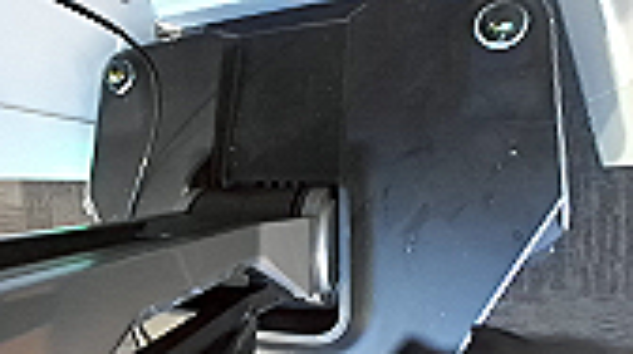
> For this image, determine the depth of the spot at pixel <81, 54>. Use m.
The depth is 0.580 m.
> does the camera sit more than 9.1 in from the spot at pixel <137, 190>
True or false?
true
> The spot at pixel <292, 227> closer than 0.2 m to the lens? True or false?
false
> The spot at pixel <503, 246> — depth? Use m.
0.352 m or so.
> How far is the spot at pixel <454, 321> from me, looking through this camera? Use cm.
Close to 35.6 cm.
